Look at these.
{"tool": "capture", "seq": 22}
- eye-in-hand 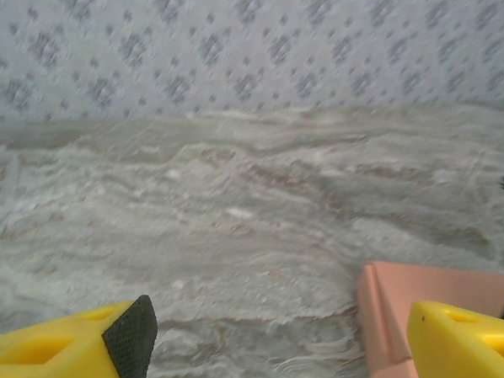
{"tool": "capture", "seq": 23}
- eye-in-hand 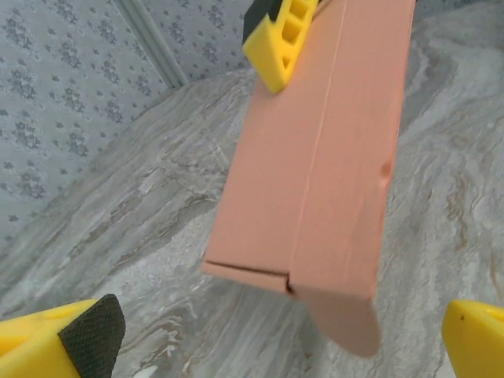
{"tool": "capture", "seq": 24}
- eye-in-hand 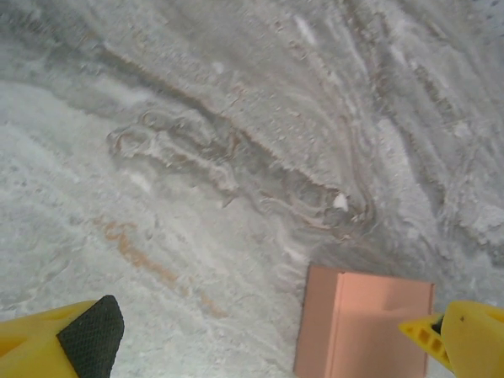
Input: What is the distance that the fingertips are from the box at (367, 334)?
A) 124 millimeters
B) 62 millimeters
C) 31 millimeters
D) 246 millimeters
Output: D
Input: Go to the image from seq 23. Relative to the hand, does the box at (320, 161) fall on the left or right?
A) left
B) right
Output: B
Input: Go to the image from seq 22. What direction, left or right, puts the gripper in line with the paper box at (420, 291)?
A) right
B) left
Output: A
